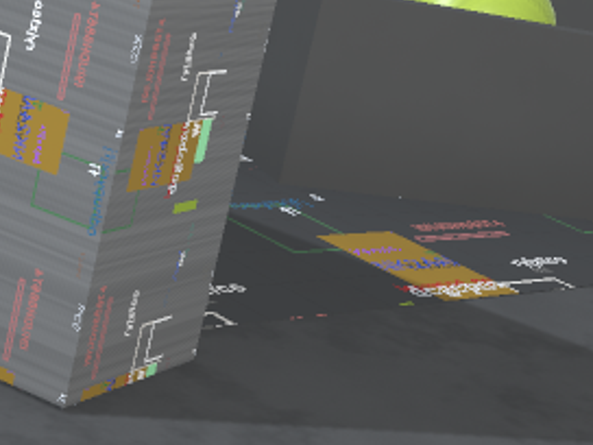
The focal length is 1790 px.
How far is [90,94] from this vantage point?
1.326 feet

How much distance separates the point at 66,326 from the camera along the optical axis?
415 mm

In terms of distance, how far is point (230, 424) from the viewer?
17.12 inches

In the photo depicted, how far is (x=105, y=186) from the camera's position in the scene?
0.41m

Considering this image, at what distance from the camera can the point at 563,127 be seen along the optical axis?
706 mm

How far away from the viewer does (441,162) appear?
690mm
